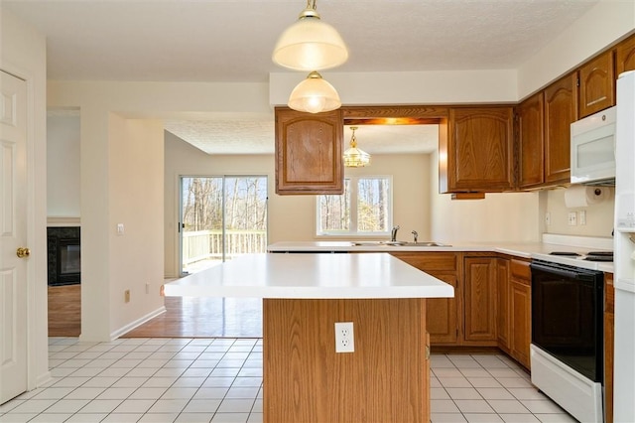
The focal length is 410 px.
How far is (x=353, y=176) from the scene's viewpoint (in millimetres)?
7727

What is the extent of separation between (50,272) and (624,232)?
7.73 m

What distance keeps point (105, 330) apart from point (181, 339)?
0.67 m

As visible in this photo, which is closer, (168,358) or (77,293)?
(168,358)

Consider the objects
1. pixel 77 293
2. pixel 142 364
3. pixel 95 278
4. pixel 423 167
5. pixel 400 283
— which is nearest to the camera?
pixel 400 283

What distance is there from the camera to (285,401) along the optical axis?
5.63 ft

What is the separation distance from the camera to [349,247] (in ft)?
11.7

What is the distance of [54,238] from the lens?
22.8ft

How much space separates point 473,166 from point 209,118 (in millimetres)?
2501

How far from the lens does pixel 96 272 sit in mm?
3744

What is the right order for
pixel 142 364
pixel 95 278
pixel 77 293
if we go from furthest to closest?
pixel 77 293 → pixel 95 278 → pixel 142 364

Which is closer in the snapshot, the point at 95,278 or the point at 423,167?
the point at 95,278

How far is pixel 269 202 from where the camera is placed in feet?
25.3

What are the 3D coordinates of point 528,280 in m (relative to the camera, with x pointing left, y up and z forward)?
(-1.42, -0.46, 2.80)

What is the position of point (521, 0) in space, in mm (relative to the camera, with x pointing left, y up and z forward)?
(-1175, 1215, 2391)

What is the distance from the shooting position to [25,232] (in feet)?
8.66

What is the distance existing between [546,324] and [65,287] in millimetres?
6955

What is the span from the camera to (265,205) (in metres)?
7.75

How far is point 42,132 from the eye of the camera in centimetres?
280

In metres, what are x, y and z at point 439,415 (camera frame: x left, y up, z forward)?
(-0.68, -1.13, 2.31)

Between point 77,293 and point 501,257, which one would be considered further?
point 77,293

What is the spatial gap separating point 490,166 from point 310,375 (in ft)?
8.68
